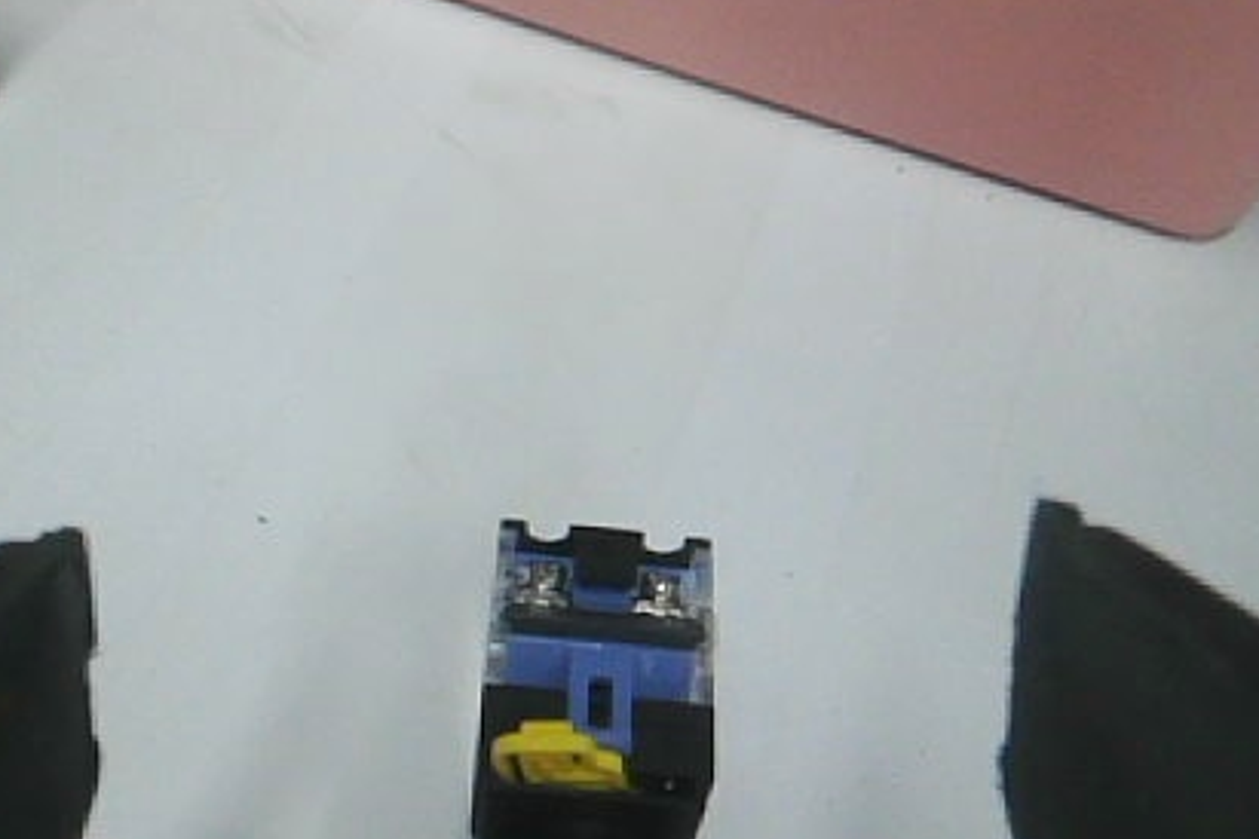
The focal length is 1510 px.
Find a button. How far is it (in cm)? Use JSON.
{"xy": [586, 812], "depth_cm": 18.1}
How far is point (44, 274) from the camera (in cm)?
26.1
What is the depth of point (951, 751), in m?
0.22
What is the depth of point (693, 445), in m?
0.25
